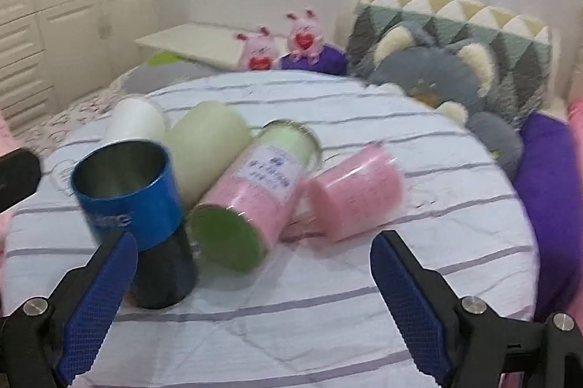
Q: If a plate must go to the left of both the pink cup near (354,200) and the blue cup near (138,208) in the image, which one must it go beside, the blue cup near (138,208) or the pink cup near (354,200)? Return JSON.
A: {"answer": "the blue cup"}
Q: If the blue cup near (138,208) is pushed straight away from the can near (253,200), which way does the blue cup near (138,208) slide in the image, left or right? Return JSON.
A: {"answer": "left"}
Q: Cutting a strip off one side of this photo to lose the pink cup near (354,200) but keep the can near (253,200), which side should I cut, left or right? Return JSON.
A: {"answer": "right"}
